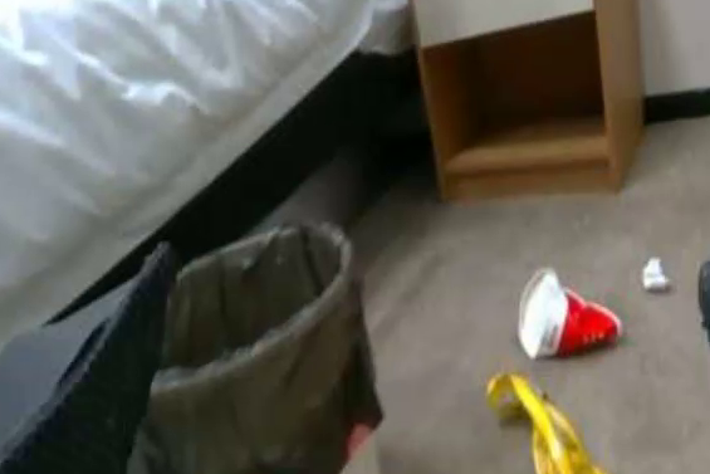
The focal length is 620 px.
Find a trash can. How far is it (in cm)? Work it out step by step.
Position in the image: (265, 406)
Edges: (145, 458), (381, 417)
Size in pixels = √((381 - 145)² + (458 - 417)²) = 240 px
Real size ≈ 21.6 cm
Depth = focal length × real size / size in pixels = 620 × 21.6 / 240 = 55.8 cm
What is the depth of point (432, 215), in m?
1.34
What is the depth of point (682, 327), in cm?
82.2
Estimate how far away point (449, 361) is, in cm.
91.3
